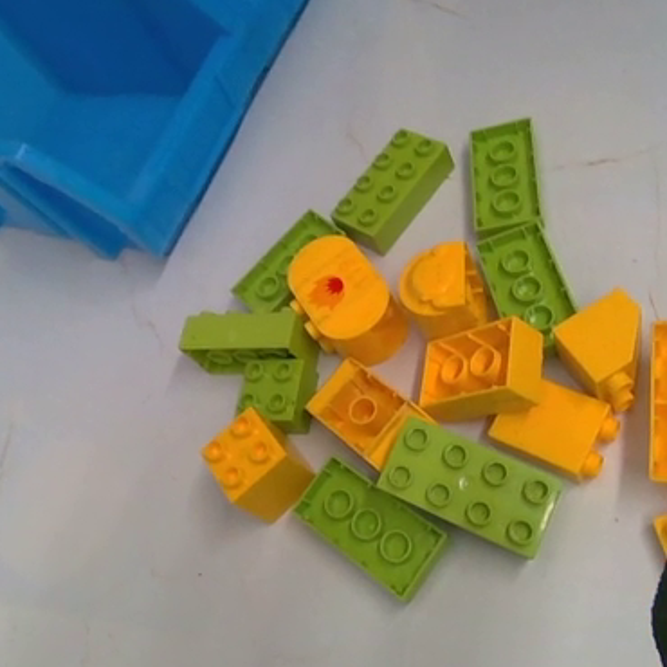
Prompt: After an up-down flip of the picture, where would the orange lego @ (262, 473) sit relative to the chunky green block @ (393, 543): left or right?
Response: left

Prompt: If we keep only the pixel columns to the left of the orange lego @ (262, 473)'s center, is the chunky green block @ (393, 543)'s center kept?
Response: no

